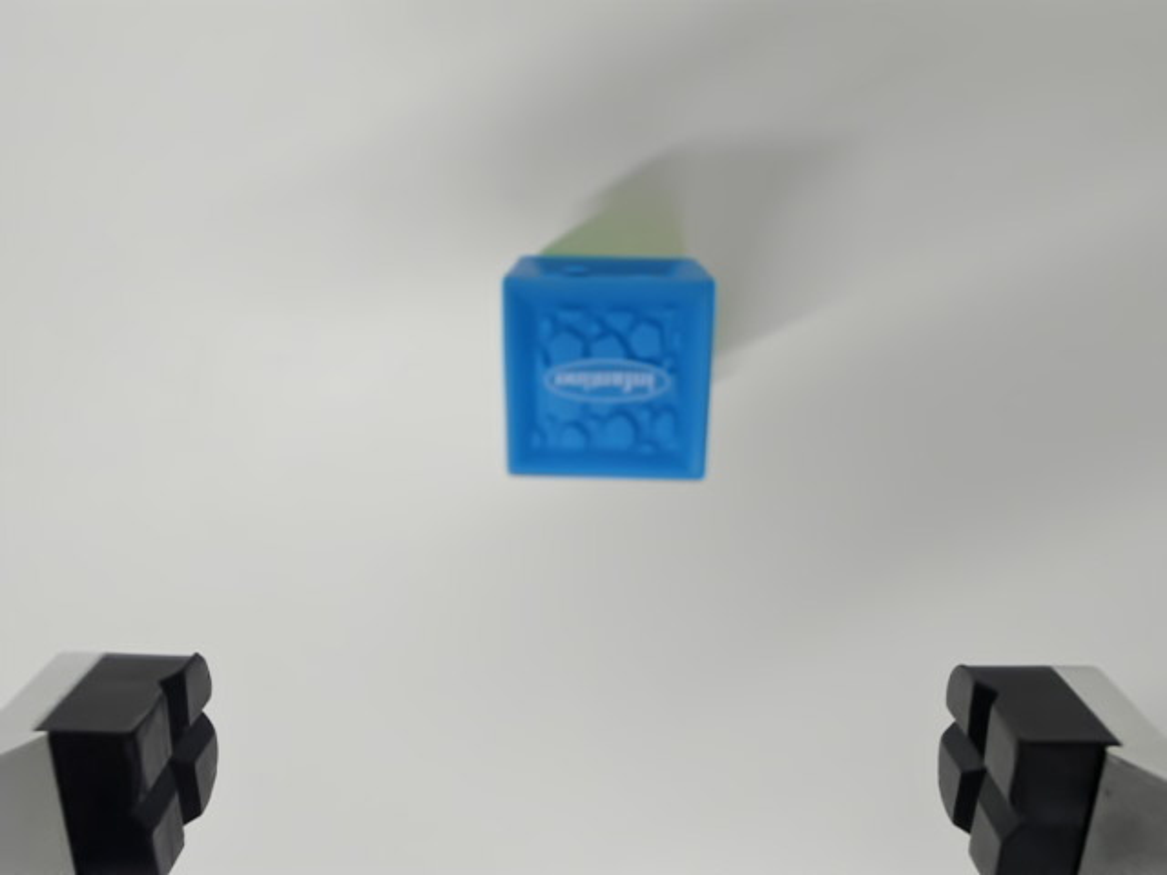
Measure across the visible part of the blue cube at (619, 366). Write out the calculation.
True span ≈ 5.2 cm
Edge pixels: (505, 363), (709, 369)
Span in pixels = √((709 - 505)² + (369 - 363)²) = 204 px
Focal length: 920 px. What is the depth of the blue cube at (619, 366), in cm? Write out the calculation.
Distance from the camera = focal length × true span / span in pixels = 920 × 5.2 / 204 = 23.5 cm
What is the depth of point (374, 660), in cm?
38.1
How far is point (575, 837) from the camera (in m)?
0.41
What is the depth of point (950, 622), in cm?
37.2
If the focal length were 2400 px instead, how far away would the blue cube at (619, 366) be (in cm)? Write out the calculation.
Distance from the camera = focal length × true span / span in pixels = 2400 × 5.2 / 204 = 61.2 cm
